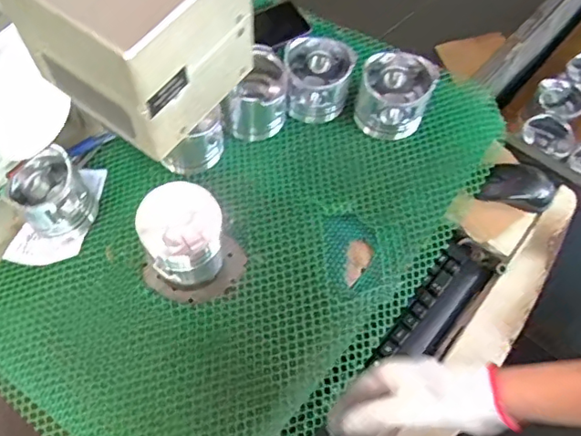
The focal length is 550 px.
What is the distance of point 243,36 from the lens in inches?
13.34

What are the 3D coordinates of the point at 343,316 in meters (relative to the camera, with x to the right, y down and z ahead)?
(0.059, 0.115, 0.648)

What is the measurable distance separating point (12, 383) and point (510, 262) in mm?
641

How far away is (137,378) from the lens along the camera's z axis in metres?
0.59

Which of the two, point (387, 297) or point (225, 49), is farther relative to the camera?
point (387, 297)

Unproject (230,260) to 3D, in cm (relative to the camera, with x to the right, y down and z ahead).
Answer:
(-7.5, 5.2, 67.2)

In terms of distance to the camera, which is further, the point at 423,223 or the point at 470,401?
the point at 423,223

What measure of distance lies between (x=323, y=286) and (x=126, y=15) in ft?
1.31

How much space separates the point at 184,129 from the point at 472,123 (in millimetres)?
556

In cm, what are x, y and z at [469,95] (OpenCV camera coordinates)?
(24.3, -16.9, 80.5)

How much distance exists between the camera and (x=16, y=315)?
61.5 cm

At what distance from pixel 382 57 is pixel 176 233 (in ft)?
1.22

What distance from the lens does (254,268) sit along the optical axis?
2.164 ft

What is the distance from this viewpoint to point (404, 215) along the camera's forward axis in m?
0.72

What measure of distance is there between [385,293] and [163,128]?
1.387 ft

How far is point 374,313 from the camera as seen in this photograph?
66.0 centimetres

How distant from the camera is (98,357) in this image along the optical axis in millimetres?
604

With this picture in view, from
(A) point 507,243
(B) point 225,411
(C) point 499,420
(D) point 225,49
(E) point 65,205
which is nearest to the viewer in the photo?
(D) point 225,49

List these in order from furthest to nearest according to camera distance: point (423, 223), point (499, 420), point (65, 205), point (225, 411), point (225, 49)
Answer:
1. point (423, 223)
2. point (65, 205)
3. point (225, 411)
4. point (499, 420)
5. point (225, 49)

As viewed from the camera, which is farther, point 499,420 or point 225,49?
point 499,420

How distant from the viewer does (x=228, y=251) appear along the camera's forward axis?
676 millimetres

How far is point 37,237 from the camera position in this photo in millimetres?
670

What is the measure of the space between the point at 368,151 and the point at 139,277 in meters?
0.34
